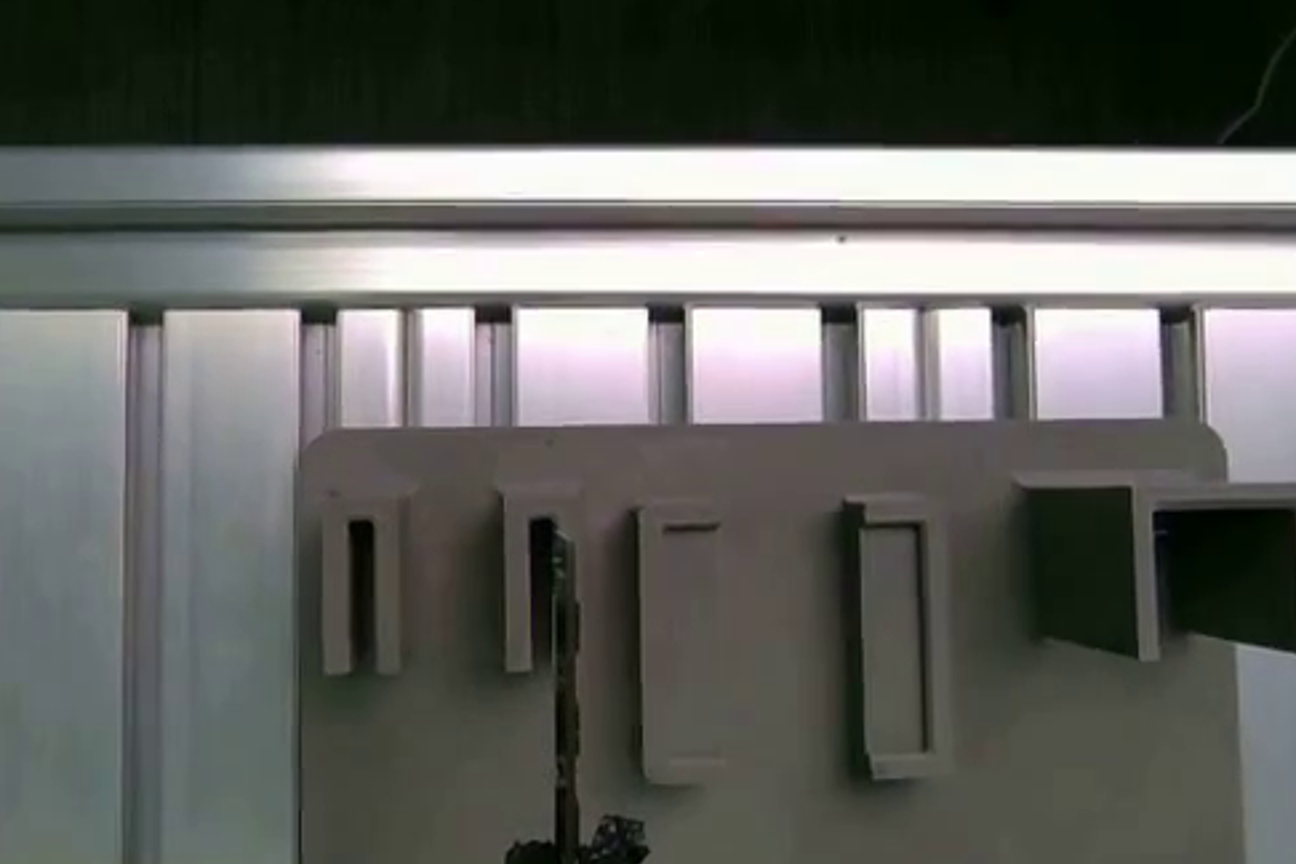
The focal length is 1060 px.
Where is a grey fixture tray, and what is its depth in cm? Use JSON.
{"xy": [910, 708], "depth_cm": 22.1}
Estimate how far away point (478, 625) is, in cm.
23.1
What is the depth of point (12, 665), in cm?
23.4
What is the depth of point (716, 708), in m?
0.22
